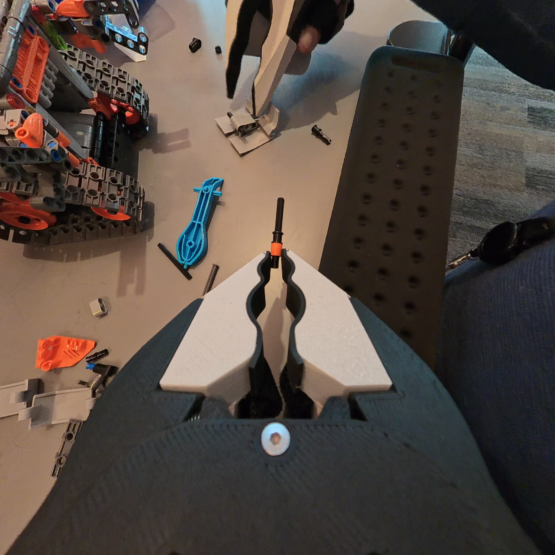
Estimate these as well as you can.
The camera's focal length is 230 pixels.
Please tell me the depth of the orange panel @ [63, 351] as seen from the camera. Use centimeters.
19.9 cm
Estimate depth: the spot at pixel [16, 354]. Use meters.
0.202 m
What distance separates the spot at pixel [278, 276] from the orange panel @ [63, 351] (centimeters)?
19.6 cm
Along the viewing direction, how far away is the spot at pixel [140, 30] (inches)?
7.2 in
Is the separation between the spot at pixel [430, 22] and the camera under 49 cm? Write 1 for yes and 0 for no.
1
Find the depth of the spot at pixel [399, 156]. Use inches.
8.4 in
